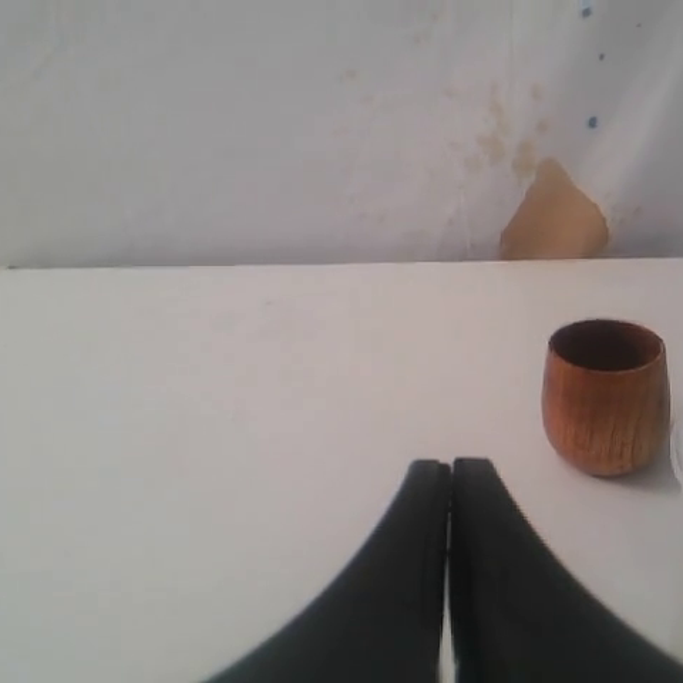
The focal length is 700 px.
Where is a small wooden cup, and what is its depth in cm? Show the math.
Pixel: (605, 401)
Edge pixels: (606, 320), (606, 475)
Apparent span = 475 − 320 = 155 px
Physical span ≈ 9.1 cm
Depth = focal length × physical span ÷ apparent span = 700 × 9.1 ÷ 155 = 41.1 cm
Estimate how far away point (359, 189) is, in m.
0.697
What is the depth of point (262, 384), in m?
0.523
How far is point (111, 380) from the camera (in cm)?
54.0
